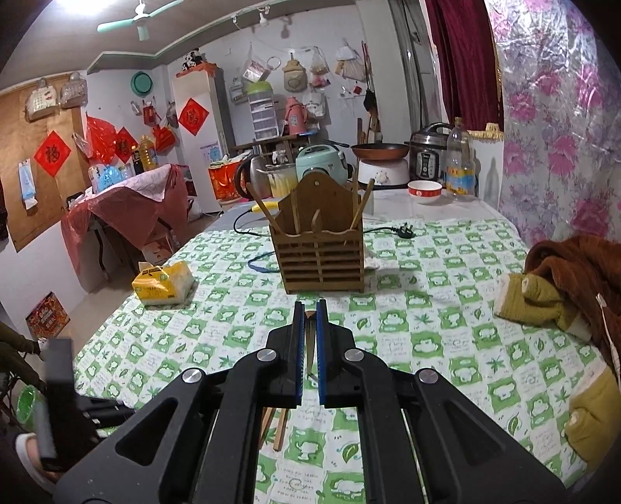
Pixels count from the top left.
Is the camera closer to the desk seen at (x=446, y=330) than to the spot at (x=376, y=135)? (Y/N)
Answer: Y.
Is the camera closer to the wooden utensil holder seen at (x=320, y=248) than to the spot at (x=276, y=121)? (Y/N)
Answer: Y.
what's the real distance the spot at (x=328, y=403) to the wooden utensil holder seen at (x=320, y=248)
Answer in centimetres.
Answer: 31.3 centimetres.
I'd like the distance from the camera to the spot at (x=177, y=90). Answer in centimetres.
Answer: 191.8 centimetres.
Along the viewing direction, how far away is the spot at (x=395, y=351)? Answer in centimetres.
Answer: 27.9 centimetres.
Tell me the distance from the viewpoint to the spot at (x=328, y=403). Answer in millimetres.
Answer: 66 millimetres.
